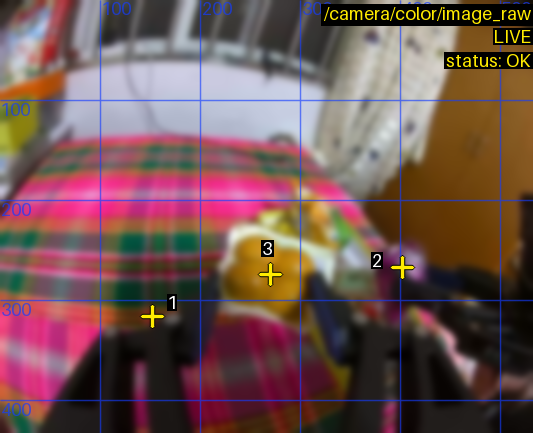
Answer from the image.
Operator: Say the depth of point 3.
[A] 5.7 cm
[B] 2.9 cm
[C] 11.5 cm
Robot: C
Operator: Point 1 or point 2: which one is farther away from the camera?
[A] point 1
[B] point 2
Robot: A
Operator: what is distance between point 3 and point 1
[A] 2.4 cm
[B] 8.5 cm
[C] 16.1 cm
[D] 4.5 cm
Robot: C
